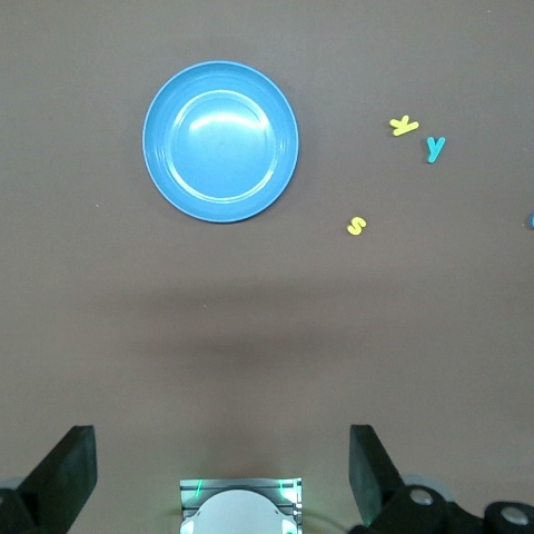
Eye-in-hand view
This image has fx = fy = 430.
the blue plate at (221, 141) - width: 19.5 cm
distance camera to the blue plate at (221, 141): 56.0 cm
